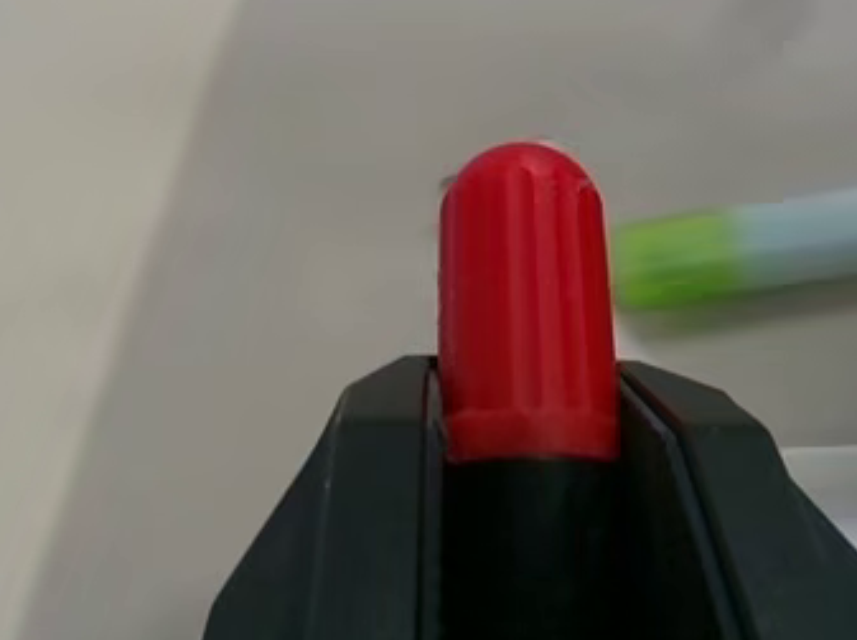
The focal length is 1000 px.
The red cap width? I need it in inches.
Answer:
0.6 inches
